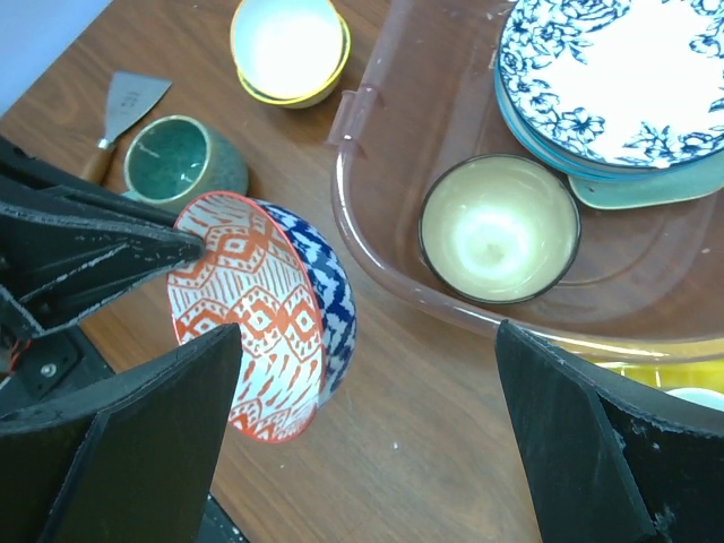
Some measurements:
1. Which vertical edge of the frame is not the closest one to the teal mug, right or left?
Right.
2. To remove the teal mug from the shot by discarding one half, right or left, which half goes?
Left.
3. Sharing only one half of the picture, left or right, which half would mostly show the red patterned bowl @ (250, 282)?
Left.
